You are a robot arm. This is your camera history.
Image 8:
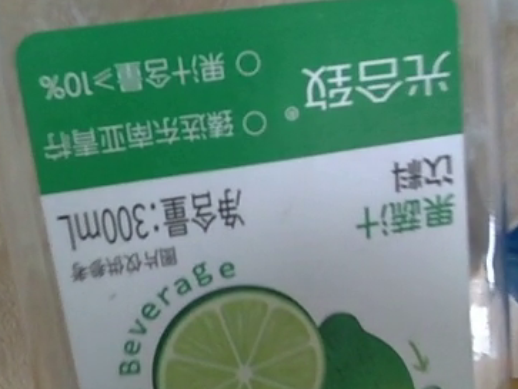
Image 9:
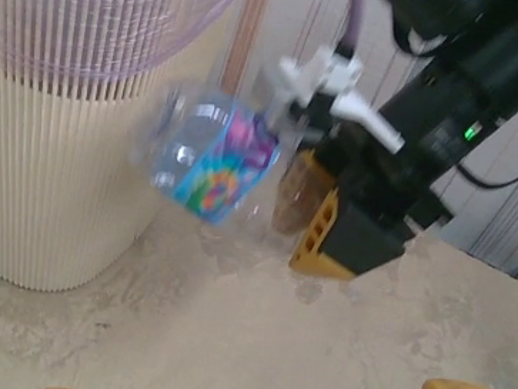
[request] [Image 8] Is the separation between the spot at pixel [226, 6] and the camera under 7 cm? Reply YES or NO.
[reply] NO.
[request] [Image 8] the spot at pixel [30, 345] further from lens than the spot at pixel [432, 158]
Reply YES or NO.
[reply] YES.
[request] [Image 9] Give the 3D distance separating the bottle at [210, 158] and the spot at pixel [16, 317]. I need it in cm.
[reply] ~25.5 cm
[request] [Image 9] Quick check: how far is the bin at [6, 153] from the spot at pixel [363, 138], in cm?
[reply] Somewhere around 23.4 cm.
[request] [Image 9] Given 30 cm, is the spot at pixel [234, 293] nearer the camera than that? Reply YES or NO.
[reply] NO.
